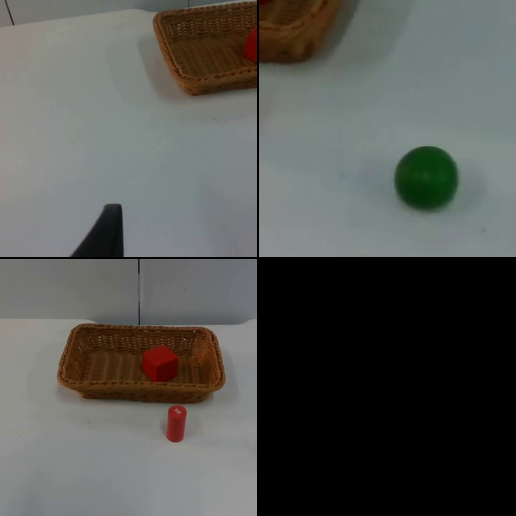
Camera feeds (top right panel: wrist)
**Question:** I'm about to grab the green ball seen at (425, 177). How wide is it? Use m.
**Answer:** 0.043 metres

